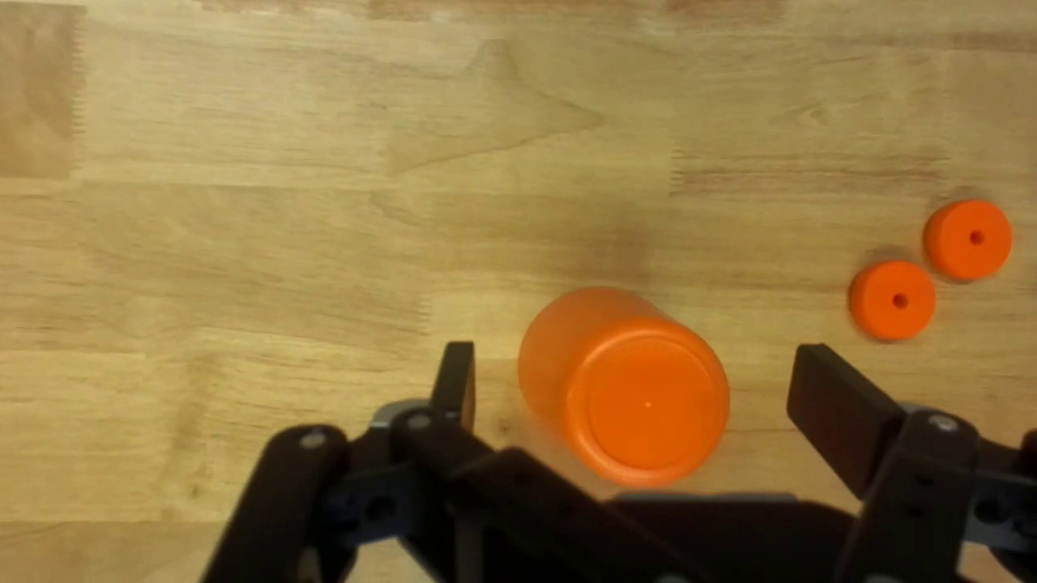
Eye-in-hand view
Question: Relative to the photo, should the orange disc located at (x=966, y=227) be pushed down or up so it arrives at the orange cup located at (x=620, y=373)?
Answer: Down.

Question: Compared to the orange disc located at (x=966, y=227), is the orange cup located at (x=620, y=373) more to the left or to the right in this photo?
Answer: Left.

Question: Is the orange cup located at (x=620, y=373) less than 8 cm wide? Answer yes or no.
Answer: Yes.

